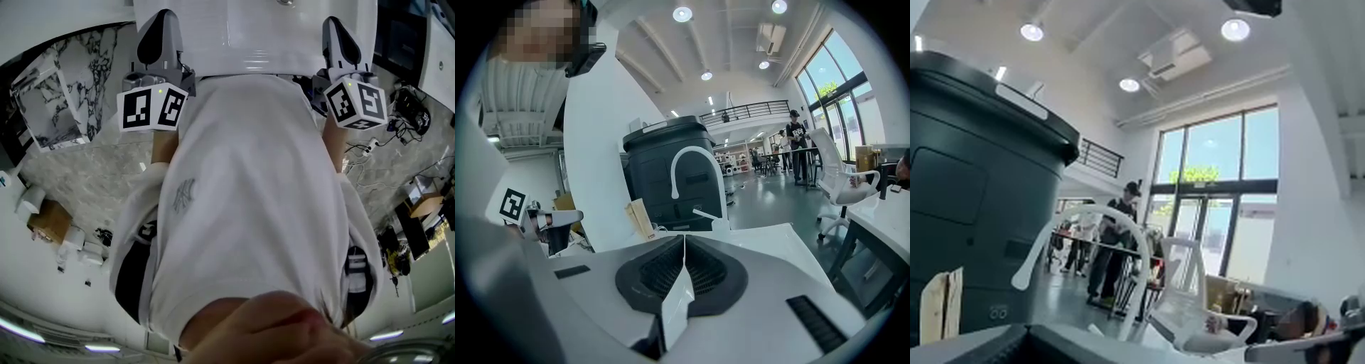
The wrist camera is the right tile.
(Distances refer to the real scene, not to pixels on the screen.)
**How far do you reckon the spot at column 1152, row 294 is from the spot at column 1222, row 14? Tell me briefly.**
Roughly 5.13 m.

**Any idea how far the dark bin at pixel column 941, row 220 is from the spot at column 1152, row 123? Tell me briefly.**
Around 6.95 m.

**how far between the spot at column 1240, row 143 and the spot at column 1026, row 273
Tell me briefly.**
My estimate is 5.94 m.

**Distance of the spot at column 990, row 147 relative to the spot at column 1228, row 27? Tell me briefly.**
roughly 5.21 m

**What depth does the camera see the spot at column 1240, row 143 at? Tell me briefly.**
I'd estimate 5.70 m.

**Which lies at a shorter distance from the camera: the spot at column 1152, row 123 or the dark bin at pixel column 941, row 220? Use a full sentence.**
It looks like the dark bin at pixel column 941, row 220 is nearer.

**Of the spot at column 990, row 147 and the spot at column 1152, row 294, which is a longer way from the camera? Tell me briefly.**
The spot at column 1152, row 294, by depth.

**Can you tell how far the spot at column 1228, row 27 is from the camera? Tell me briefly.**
4.40 m from the camera.

